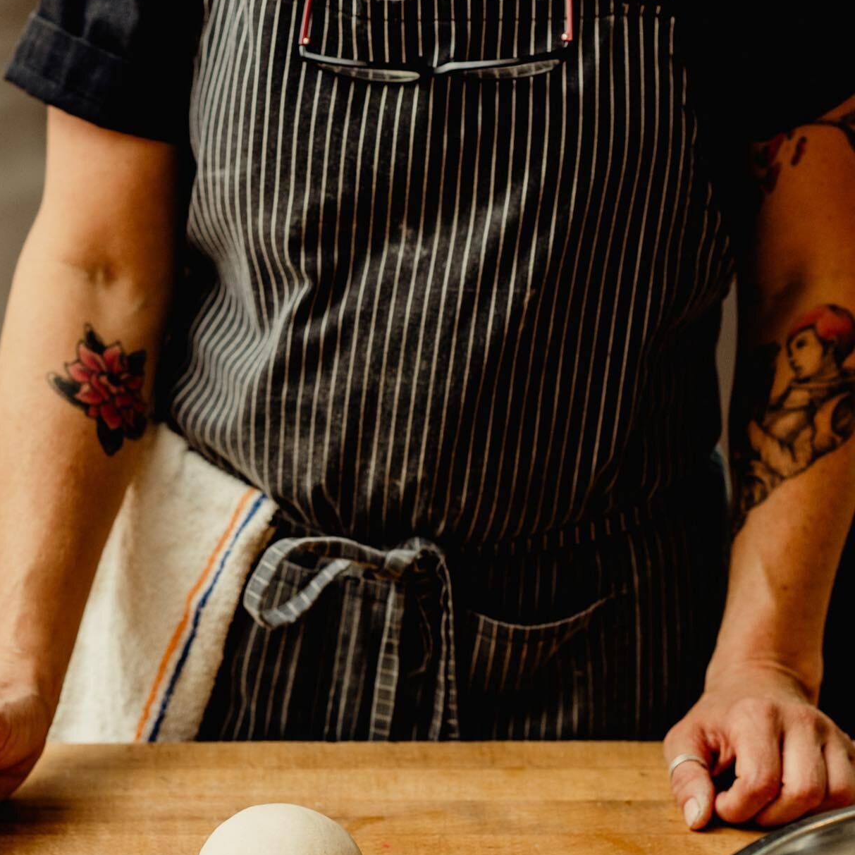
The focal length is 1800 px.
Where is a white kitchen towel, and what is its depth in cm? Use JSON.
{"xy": [163, 600], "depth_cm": 113.5}
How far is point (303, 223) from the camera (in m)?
1.046
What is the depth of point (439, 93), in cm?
102.3
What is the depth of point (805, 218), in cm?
106.9
